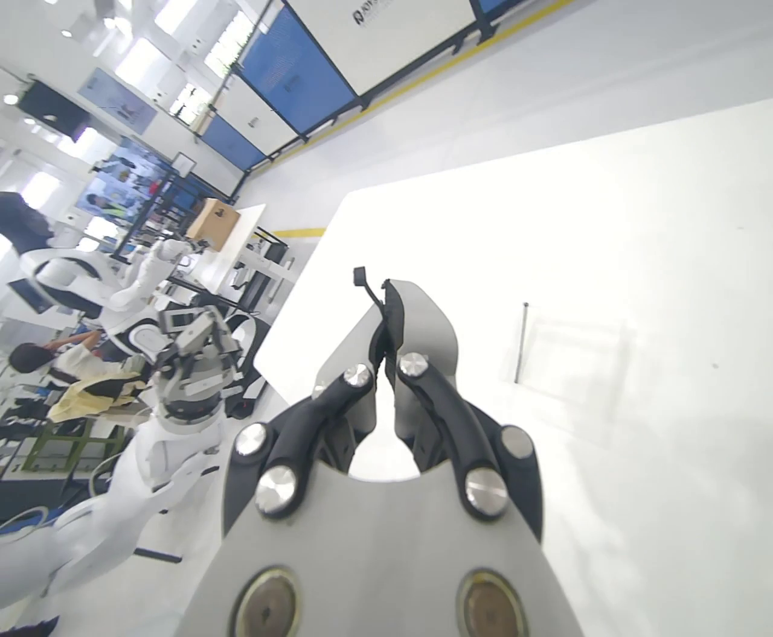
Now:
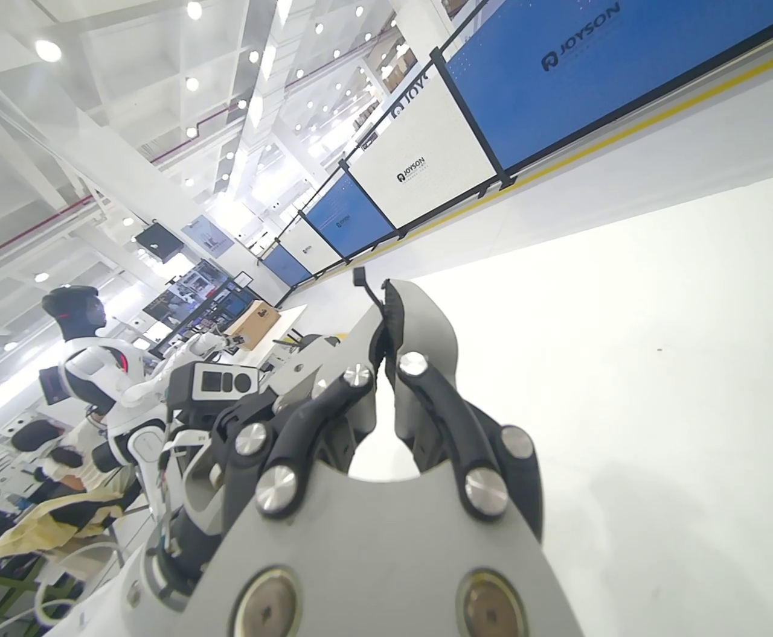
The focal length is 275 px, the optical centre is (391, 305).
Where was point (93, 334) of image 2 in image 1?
[46, 245]
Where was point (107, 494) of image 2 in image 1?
[127, 374]
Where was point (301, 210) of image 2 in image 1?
[235, 62]
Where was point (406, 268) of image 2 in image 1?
[374, 151]
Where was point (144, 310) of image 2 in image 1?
[74, 204]
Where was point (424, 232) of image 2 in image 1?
[392, 101]
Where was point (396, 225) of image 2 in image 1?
[357, 91]
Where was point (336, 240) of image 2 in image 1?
[287, 109]
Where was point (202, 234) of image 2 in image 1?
[110, 100]
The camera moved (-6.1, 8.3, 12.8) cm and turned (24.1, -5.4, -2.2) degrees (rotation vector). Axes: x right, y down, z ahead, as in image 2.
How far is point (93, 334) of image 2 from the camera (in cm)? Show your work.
In image 1: (46, 245)
Lens distortion: too large to triangulate
Depth by eye: about 127.6 cm
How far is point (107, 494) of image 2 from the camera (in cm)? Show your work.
In image 1: (127, 374)
Lens distortion: too large to triangulate
Depth by eye: about 205.0 cm
